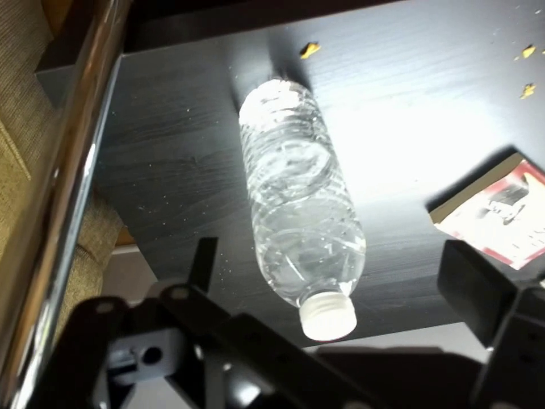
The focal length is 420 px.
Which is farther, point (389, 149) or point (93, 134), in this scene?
point (389, 149)

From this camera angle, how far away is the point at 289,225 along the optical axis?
9.07 inches

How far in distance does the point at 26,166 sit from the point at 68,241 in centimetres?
38.7

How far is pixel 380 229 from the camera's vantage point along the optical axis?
481 millimetres

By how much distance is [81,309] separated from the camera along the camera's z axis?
10.3 cm

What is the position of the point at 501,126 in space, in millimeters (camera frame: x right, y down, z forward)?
(204, -69, 385)

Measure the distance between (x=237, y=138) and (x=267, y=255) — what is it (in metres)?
0.155

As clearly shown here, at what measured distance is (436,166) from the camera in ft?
1.357

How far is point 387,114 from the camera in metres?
0.358

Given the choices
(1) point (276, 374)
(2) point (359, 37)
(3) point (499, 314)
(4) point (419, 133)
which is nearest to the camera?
(1) point (276, 374)

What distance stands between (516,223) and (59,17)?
714 mm

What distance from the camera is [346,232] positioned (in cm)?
22.8

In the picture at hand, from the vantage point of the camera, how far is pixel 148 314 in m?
0.111

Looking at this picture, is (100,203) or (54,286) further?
(100,203)

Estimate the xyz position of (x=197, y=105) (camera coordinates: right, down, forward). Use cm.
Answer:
(-6.0, -7.9, 32.7)

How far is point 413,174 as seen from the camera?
418mm

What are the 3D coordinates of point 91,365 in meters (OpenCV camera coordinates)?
(-0.038, 0.034, 0.085)

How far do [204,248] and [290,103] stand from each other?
18.1cm

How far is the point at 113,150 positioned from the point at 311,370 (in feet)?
1.039

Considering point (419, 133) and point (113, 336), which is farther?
point (419, 133)

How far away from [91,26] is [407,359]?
28.5cm

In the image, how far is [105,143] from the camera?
34.4 cm

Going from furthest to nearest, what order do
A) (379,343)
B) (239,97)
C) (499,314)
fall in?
(379,343) > (239,97) > (499,314)
